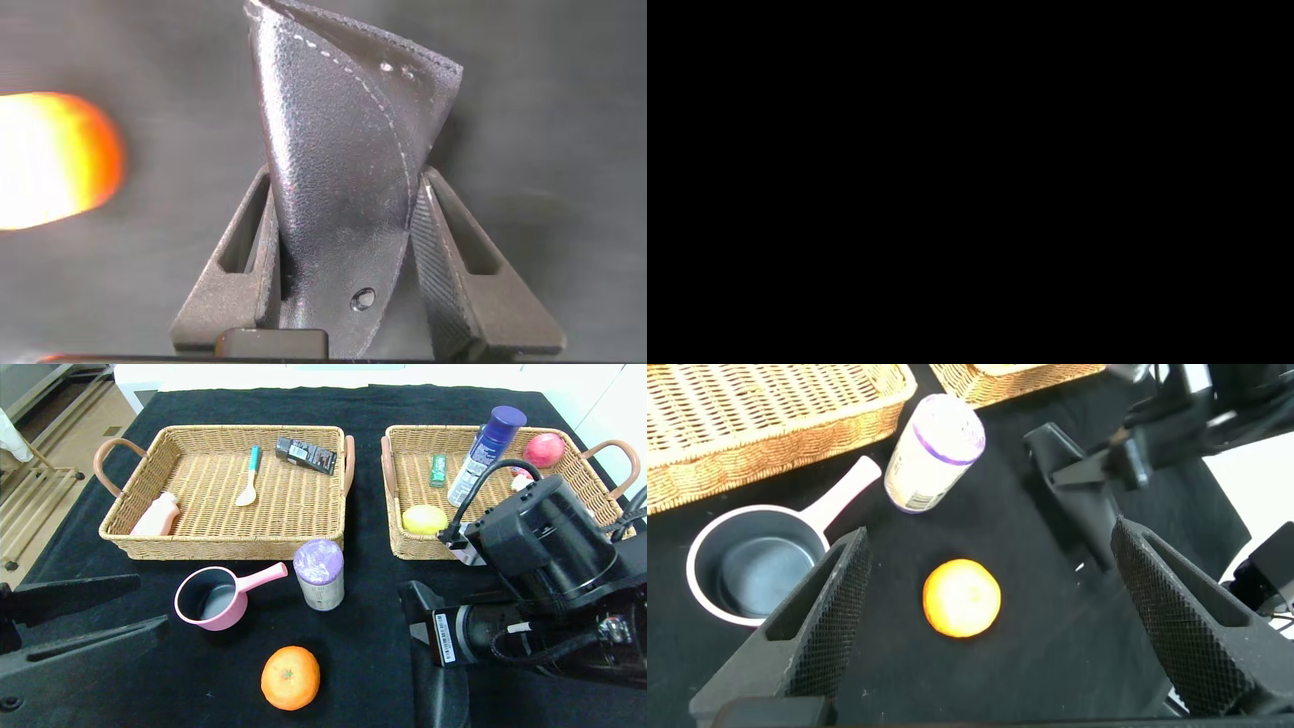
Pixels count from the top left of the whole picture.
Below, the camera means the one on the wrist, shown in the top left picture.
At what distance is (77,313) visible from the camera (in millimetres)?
288

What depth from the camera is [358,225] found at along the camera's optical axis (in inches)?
4.01

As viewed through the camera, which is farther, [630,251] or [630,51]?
[630,251]

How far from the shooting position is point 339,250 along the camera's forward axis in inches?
4.14

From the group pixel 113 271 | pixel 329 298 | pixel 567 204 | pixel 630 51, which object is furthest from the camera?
pixel 113 271

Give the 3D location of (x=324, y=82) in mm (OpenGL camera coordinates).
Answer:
(1, 26, -82)

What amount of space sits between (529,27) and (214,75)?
0.16 meters

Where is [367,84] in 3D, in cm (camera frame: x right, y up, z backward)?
(1.2, 2.6, -8.6)

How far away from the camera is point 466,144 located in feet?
0.54

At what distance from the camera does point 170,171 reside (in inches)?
8.37

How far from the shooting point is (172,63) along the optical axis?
0.19 meters

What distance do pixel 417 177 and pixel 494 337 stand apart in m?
0.05

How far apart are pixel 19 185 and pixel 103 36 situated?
9.5 cm

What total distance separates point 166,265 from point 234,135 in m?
0.12

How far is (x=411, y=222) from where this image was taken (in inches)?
4.45

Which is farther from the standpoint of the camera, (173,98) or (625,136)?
(173,98)

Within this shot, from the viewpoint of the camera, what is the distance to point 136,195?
22.6 cm
